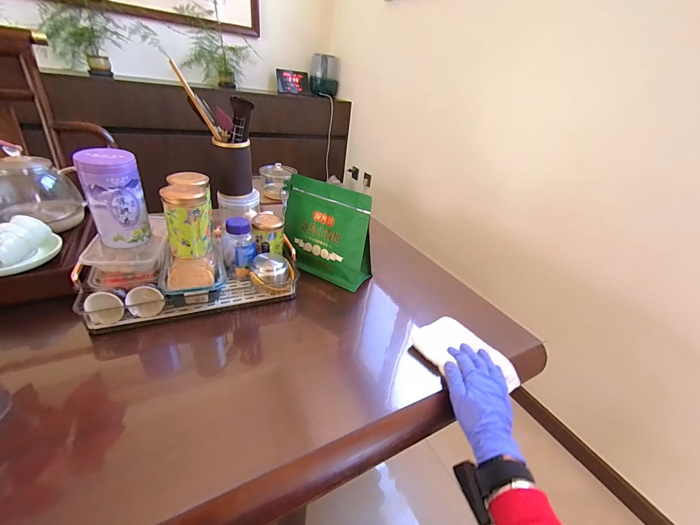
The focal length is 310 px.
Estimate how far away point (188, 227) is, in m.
0.50
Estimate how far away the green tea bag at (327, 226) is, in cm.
69.7
